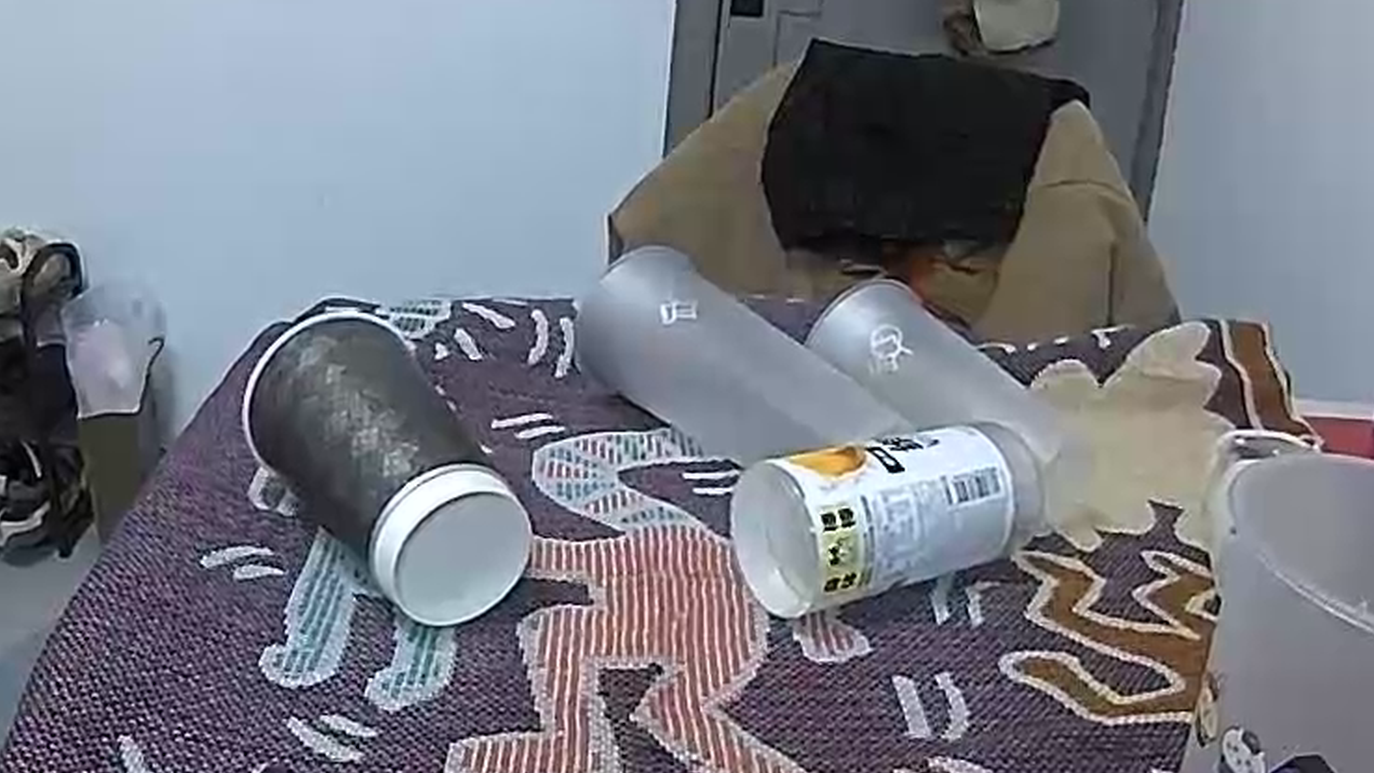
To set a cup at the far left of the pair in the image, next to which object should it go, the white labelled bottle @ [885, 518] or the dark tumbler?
the dark tumbler

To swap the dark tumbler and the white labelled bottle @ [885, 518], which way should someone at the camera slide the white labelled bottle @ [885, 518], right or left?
left

